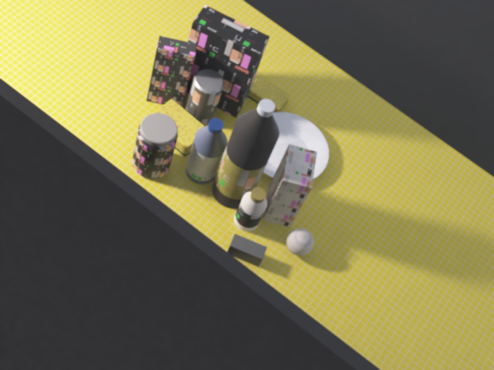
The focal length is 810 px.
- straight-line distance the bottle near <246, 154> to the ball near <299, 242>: 0.23 metres
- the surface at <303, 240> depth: 1.66 metres
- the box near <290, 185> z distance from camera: 1.60 metres
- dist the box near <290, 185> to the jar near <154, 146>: 0.28 metres
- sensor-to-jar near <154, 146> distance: 1.62 metres
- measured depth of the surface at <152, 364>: 1.37 metres
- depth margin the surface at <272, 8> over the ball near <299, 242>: 1.41 metres
